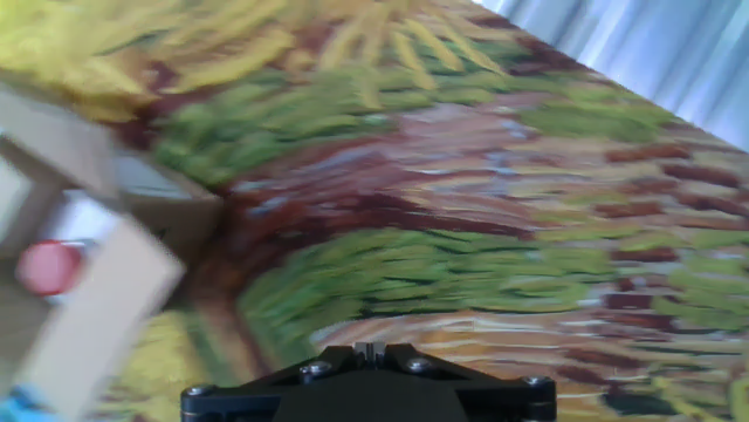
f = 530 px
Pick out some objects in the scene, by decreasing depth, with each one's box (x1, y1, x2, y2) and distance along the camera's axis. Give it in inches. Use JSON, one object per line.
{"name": "blue object", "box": [473, 0, 749, 151], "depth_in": 15.0}
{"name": "red round lid", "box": [16, 240, 83, 297], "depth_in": 12.7}
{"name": "open cardboard box", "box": [0, 83, 221, 422], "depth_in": 12.6}

